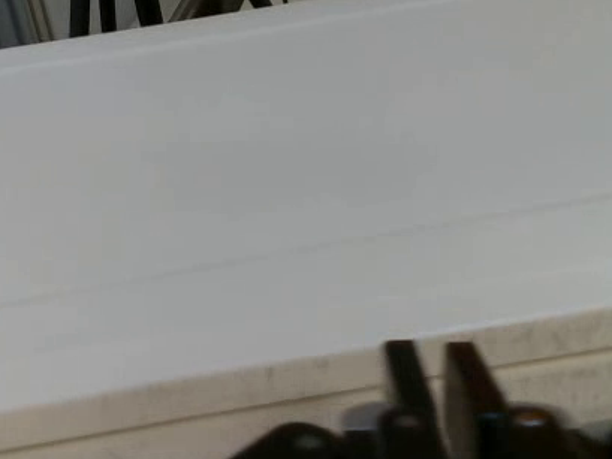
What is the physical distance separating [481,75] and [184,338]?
207 millimetres

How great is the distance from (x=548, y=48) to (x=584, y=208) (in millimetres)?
138

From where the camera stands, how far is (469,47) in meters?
0.45

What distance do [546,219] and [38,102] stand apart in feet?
0.86

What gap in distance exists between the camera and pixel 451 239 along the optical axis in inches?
12.28

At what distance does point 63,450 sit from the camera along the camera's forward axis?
275 millimetres

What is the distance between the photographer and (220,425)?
0.28 meters

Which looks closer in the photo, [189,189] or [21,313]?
[21,313]

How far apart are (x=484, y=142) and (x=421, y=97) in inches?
2.01

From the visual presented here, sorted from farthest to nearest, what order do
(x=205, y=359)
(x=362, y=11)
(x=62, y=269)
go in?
1. (x=362, y=11)
2. (x=62, y=269)
3. (x=205, y=359)

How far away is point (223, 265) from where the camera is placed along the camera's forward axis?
1.031 feet

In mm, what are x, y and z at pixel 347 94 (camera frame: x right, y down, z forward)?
(19, -62, 417)

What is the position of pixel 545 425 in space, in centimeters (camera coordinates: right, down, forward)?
(3.6, 3.0, 13.9)

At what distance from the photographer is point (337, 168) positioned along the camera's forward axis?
361 millimetres

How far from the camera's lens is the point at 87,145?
0.40 metres

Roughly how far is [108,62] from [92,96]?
0.137 ft

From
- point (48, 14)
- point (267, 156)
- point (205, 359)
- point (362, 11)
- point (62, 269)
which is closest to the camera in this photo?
point (205, 359)

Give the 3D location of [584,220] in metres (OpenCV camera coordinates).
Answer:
(0.094, -0.003, 0.313)

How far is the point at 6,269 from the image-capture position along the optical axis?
326mm

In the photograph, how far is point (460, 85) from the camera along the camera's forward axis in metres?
0.41

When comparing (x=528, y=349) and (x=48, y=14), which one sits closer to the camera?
(x=528, y=349)

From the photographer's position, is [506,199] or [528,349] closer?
[528,349]

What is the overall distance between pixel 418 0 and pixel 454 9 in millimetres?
27
